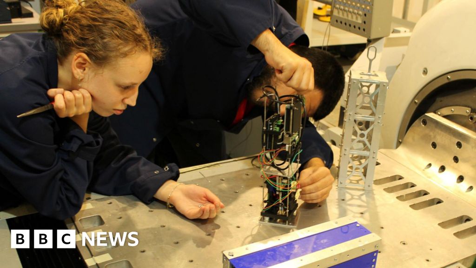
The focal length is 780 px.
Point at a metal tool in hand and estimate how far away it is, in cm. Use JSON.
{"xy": [38, 110], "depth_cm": 157.6}
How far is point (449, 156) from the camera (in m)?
1.932
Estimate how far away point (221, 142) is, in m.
2.304
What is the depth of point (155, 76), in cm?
214.0
